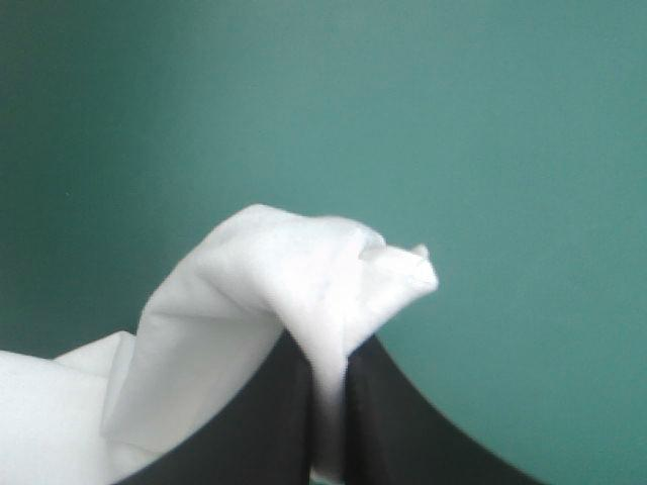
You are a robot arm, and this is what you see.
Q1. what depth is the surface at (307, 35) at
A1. 203 mm

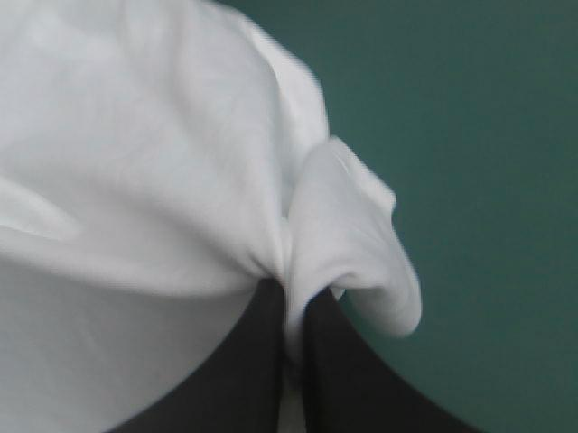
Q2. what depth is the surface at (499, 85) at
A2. 315 mm

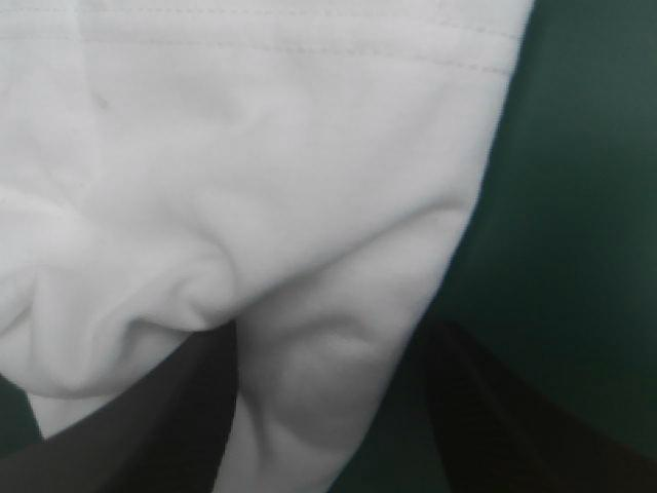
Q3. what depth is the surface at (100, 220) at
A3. 119 mm

